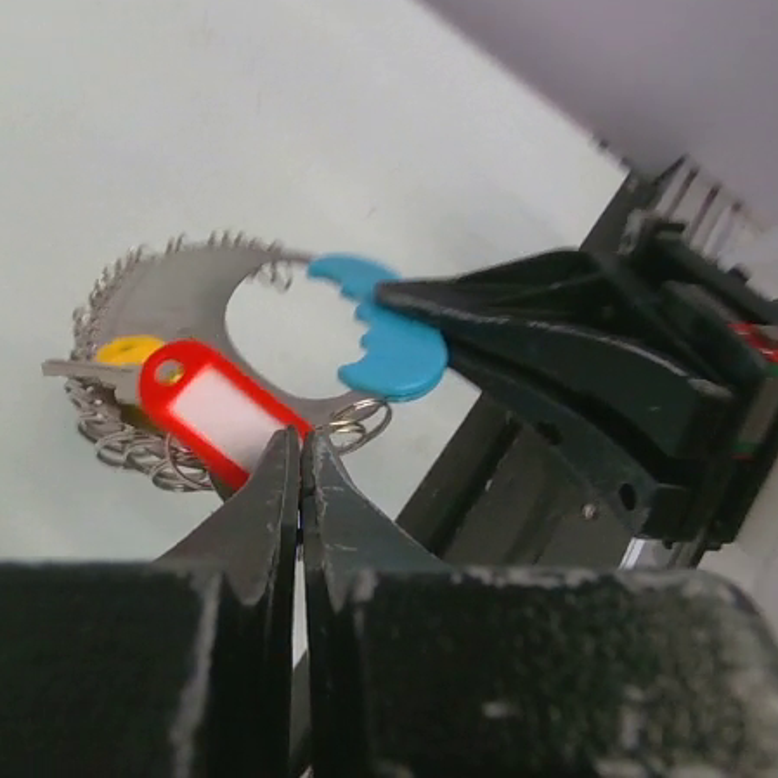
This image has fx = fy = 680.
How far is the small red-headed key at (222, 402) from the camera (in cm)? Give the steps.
True span ~ 2.2 cm
Edge pixels: (188, 445), (245, 374)
Span in the image = sqrt((245 - 188)**2 + (445 - 374)**2) = 91 px
Depth = focal length * true span / span in the image = 680 * 2.2 / 91 = 16.4 cm
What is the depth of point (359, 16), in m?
0.680
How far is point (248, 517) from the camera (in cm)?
9.7
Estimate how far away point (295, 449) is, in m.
0.136
